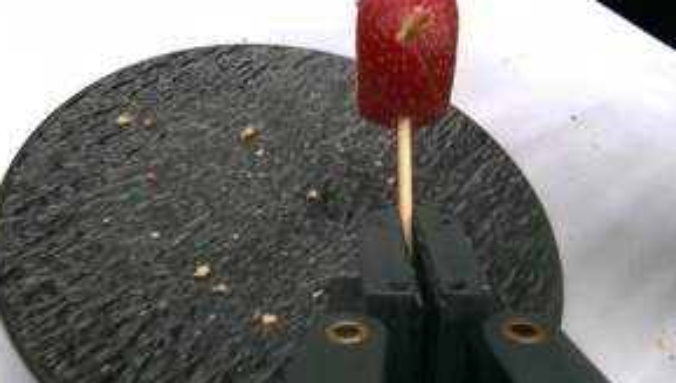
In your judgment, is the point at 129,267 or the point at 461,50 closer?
the point at 129,267

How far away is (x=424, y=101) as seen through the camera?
0.331 feet

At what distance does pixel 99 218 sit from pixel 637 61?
397 mm

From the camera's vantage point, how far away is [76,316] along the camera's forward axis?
15.1 cm

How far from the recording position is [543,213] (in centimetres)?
21.7

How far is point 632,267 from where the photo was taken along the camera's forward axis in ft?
0.784

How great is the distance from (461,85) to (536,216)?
13.0cm

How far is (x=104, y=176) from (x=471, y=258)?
0.156 m

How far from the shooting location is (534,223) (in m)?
0.214

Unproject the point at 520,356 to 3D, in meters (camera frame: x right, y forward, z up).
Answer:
(0.024, 0.064, -0.021)

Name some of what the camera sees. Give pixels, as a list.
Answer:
- skewer (403, 187)

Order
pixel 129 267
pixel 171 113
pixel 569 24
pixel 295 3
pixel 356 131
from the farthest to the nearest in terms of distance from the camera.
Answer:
pixel 569 24
pixel 295 3
pixel 356 131
pixel 171 113
pixel 129 267

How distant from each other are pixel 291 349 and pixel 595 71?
0.320 meters

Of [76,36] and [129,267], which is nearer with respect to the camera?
[129,267]

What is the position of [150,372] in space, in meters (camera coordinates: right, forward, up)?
(-0.054, 0.146, -0.053)

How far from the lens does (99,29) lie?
0.281 meters

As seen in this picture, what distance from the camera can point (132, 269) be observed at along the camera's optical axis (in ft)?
0.564

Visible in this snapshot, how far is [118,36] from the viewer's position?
28.0 centimetres
